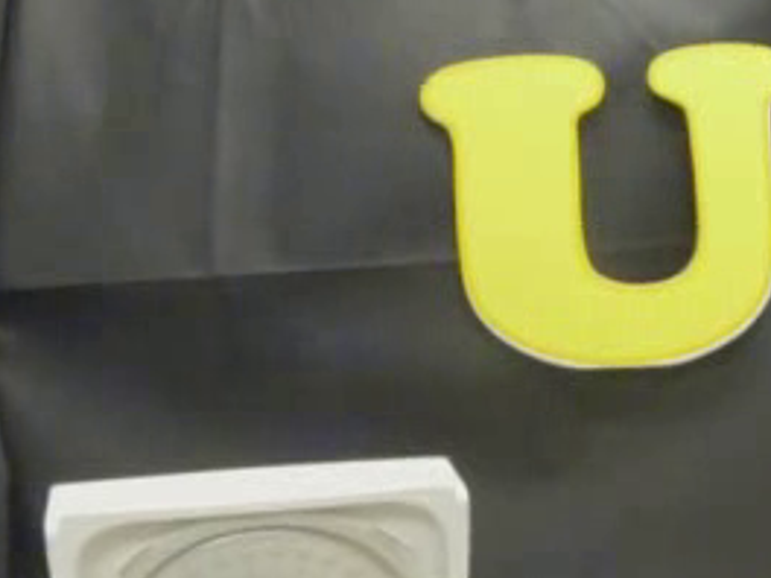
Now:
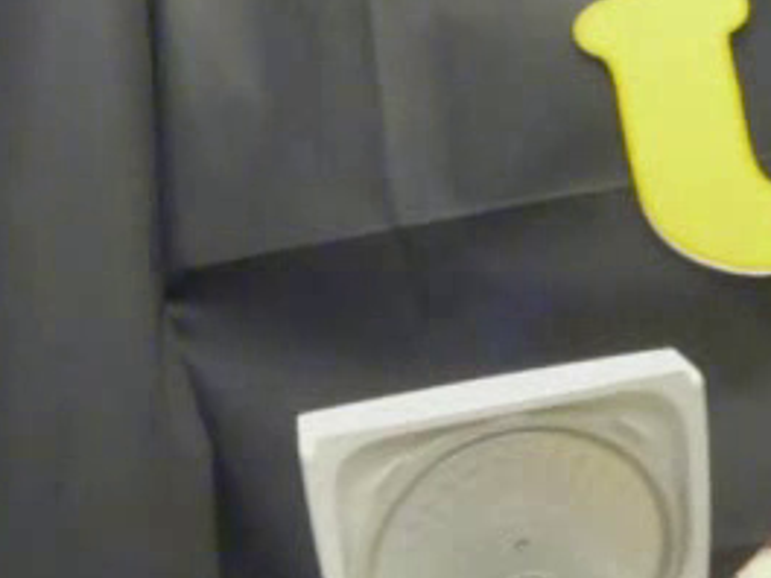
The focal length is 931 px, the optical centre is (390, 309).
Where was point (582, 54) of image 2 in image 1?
[426, 119]
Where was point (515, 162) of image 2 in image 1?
[342, 222]
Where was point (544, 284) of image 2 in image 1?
[355, 351]
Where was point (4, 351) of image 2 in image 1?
out of view
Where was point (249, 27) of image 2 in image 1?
[101, 47]
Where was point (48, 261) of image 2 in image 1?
out of view
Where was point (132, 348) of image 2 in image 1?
out of view
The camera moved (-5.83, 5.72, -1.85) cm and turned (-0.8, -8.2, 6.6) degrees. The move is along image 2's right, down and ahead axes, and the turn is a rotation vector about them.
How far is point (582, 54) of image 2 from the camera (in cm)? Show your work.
Same point in image 1: (426, 119)
Lens distortion: too large to triangulate
Estimated depth ≈ 91.5 cm
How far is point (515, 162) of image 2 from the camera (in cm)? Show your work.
Same point in image 1: (342, 222)
Lens distortion: too large to triangulate
Estimated depth ≈ 94.5 cm
